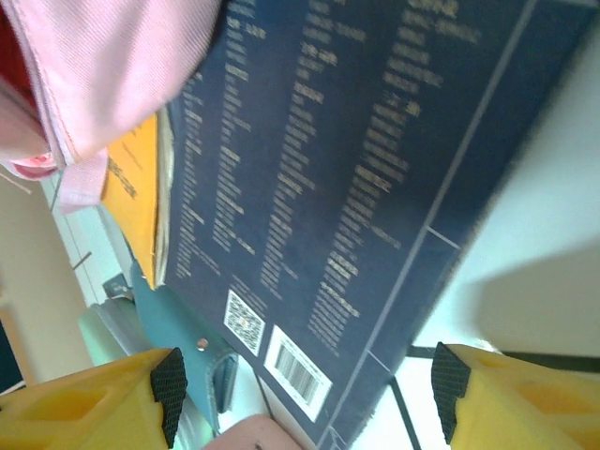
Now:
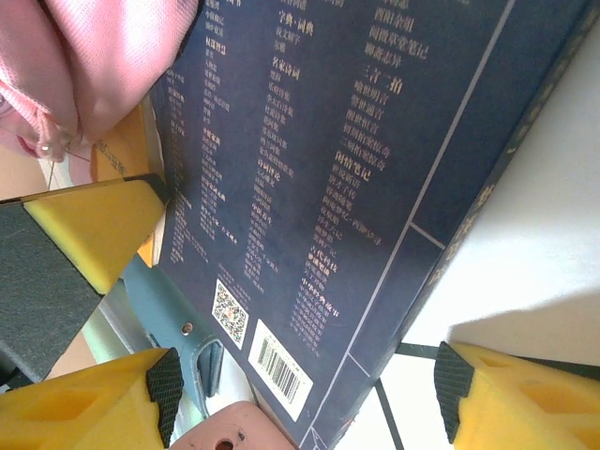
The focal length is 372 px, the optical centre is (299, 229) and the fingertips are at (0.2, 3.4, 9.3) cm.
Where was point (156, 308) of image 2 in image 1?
[169, 325]
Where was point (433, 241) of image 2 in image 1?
[448, 242]
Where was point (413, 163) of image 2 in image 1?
[429, 174]
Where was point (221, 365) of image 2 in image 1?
[235, 379]
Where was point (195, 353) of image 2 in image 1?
[211, 368]
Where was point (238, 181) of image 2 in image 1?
[258, 195]
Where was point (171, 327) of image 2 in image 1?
[184, 343]
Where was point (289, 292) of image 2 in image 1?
[308, 296]
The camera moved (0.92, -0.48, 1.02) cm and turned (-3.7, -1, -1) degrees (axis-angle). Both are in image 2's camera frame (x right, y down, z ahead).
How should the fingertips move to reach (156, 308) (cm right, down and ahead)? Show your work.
In image 1: (169, 325)
Lens distortion: small
Without the rotation = (169, 325) rotated by (3.7, 1, 1) degrees = (177, 297)
Shift in x = 177 - 156 = 21 px
Pixels from centre = 177 - 299 = -122 px
Depth = (focal length * move right - pixels from centre * move ahead) / shift = (372 * 0.92 - (-122) * 1.02) / 21 = (342.24 - (-124.44)) / 21 = 466.68 / 21 = 22.2 cm
Right of the camera = (x - centre x) * depth / focal length = (156 - 299) * 22.2 / 372 = -8.5 cm
Down from the camera = (y - centre y) * depth / focal length = (308 - 229) * 22.2 / 372 = 4.7 cm
From the fingertips = (right, down, depth) - fingertips = (-8.5, 4.7, 22.2) - (0.2, 3.4, 9.3) = (-8.7, 1.3, 12.9) cm
Between the fingers? no
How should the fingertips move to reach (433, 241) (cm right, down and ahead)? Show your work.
In image 1: (448, 242)
Lens distortion: small
Without the rotation = (448, 242) rotated by (3.7, 1, 1) degrees = (455, 221)
Shift in x = 455 - 433 = 22 px
Pixels from centre = 455 - 299 = 156 px
Depth = (focal length * move right - pixels from centre * move ahead) / shift = (372 * 0.92 - 156 * 1.02) / 22 = (342.24 - 159.12) / 22 = 183.12 / 22 = 8.3 cm
Right of the camera = (x - centre x) * depth / focal length = (433 - 299) * 8.3 / 372 = 3.0 cm
Down from the camera = (y - centre y) * depth / focal length = (241 - 229) * 8.3 / 372 = 0.3 cm
From the fingertips = (right, down, depth) - fingertips = (3.0, 0.3, 8.3) - (0.2, 3.4, 9.3) = (2.8, -3.1, -1.0) cm
Between the fingers? no
